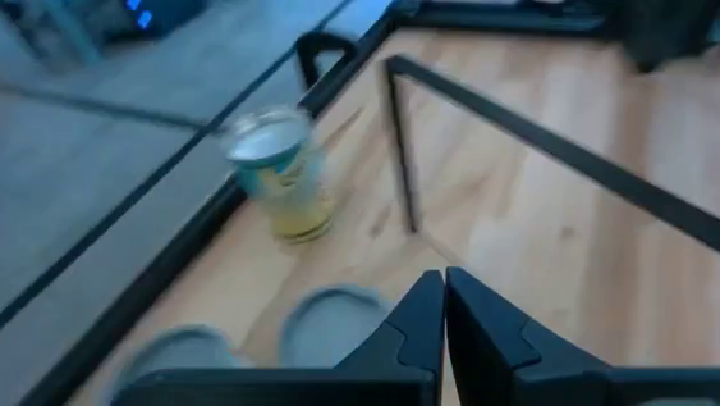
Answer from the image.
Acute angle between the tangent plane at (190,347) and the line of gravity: 77°
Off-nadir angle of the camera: 45°
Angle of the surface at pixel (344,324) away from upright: 87°
